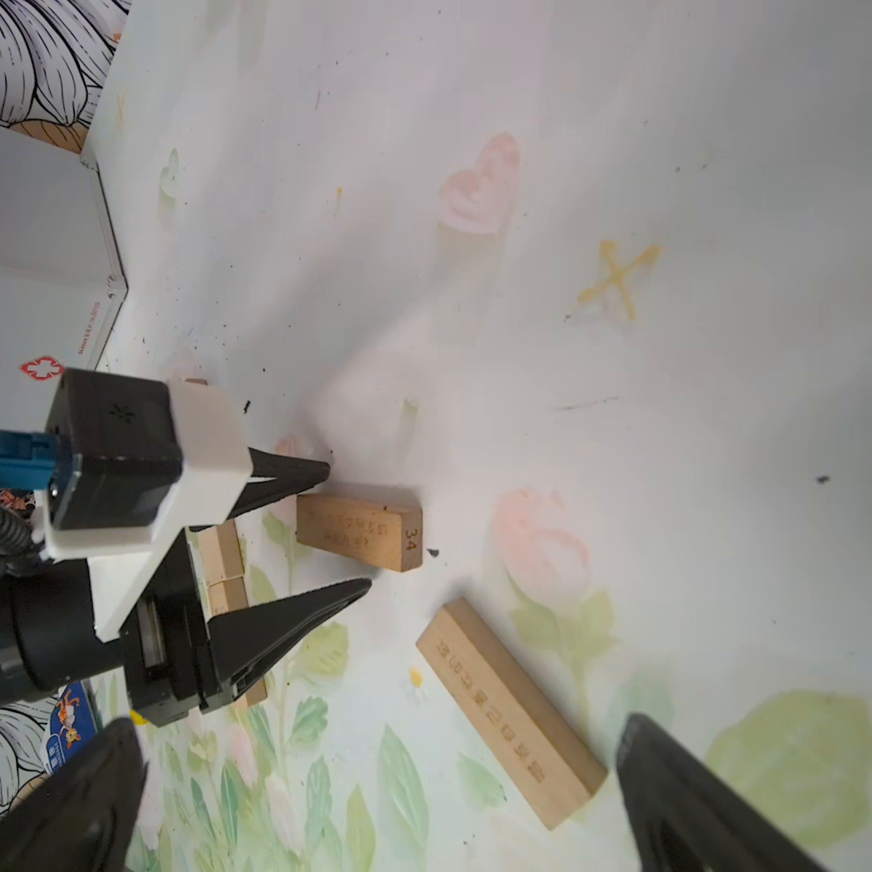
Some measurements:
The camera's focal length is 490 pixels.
Input: Along the approach axis only, how far from the fingertips to the wood block at (218, 567) (centimeters)? Format: JSON
Output: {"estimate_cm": 19.7}
Input: How far to the left or right of where the gripper is pointing is the wood block at (218, 567) (centimeters)? Format: JSON Positive means right.
Output: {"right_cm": -10.8}
Input: How much more must the gripper move forward for its fingers to be level with the wooden block at (557, 773) (centimeters)? Format: JSON
Output: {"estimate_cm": 4.2}
Input: How far do the fingertips need to slide left or right to match up with the wooden block at (557, 773) (centimeters)? Format: JSON Positive means right.
Output: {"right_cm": 6.1}
